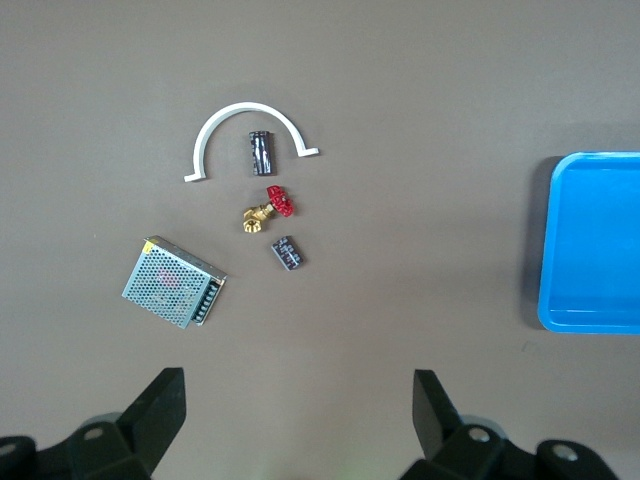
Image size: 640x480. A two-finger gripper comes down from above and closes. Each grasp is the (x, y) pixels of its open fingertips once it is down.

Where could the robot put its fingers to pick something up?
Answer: [[237, 98], [242, 119]]

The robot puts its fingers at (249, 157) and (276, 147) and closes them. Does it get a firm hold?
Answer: Yes

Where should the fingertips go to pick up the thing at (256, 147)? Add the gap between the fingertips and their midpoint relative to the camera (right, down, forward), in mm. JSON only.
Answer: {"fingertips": [[248, 155], [278, 152]], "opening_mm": 45, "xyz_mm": [-88, -134, 573]}

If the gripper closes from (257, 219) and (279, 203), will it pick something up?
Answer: No

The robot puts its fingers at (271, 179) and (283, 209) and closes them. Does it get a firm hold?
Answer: No

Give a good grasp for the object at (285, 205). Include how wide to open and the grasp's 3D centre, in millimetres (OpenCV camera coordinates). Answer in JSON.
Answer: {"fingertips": [[270, 208], [292, 191]], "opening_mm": 41, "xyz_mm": [-61, -65, 573]}

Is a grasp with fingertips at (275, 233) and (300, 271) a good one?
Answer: Yes

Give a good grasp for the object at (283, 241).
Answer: [[276, 260], [301, 243]]

